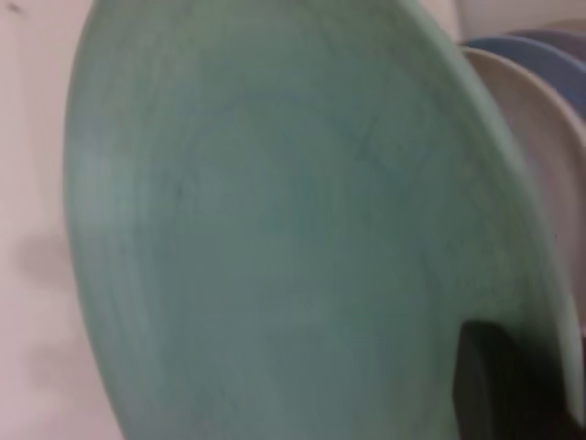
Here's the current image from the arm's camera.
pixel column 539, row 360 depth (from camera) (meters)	0.120
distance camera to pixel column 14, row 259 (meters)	0.332
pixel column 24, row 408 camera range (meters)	0.333
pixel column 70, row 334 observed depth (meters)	0.345
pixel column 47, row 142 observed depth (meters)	0.340
